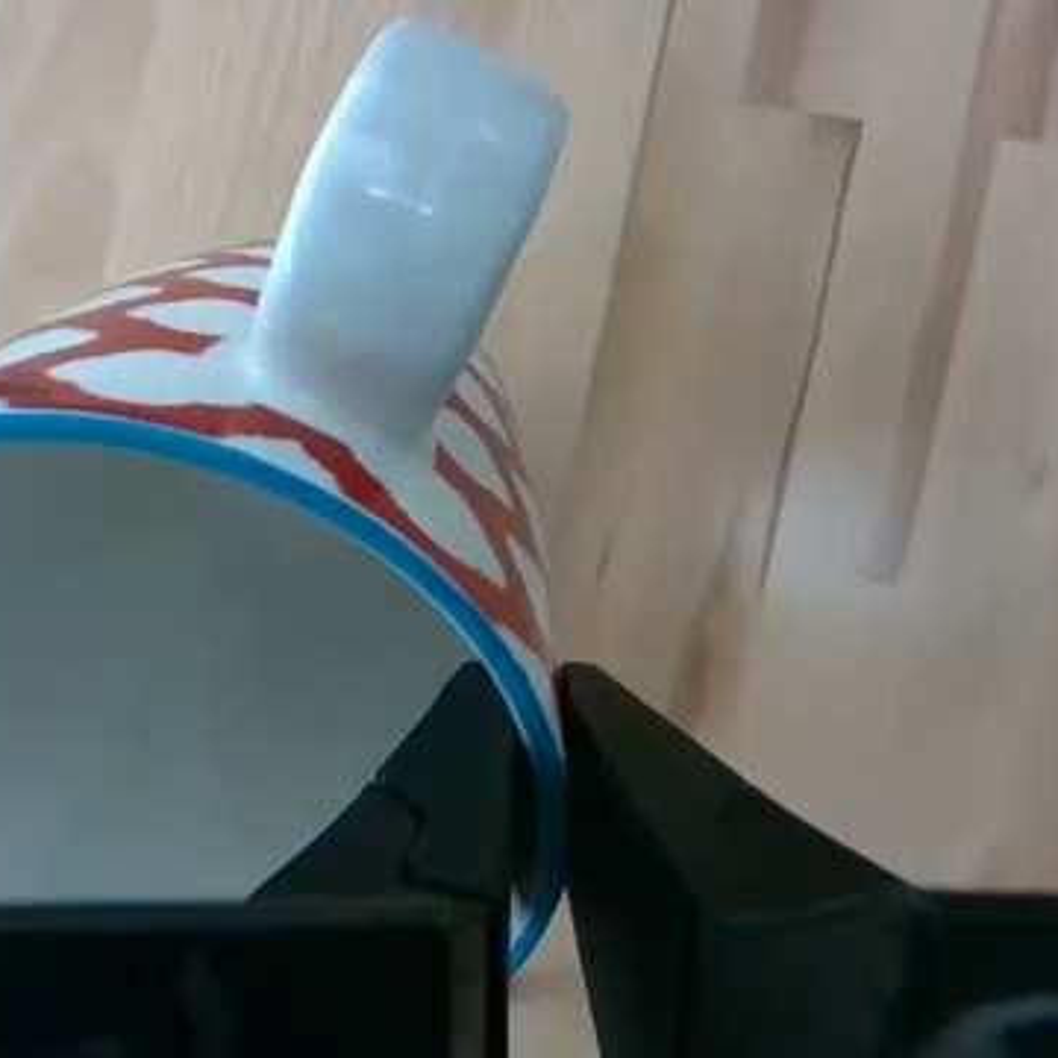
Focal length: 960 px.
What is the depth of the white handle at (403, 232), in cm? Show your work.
True span ≈ 1.9 cm
Endpoints: (301, 181), (500, 281)
Apparent span = √((500 - 301)² + (281 - 181)²) = 223 px
Distance = focal length · true span / apparent span = 960 · 1.9 / 223 = 8.2 cm
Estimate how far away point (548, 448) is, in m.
0.352
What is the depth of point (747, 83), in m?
0.339
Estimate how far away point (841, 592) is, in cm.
33.2
